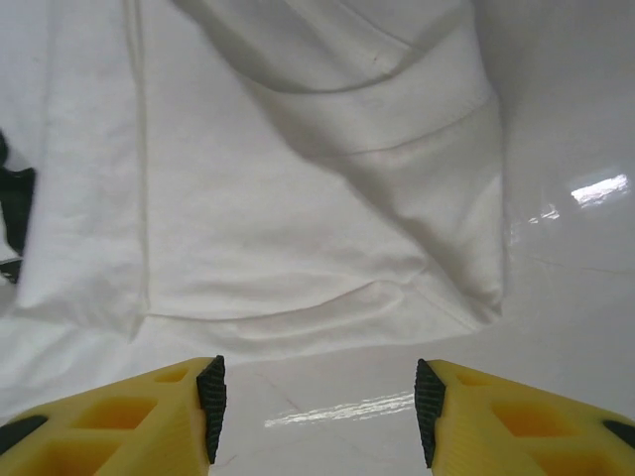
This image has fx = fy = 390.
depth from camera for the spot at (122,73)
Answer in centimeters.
Its depth is about 14.9 cm.
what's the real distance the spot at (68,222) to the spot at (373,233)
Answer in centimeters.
About 15.3 cm apart.
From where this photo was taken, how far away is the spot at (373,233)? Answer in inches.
It's about 6.1 in away.
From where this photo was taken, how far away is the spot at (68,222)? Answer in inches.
Its depth is about 7.7 in.
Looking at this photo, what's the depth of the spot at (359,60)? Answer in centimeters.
Looks like 12.6 cm.
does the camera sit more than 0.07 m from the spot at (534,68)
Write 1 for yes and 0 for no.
1
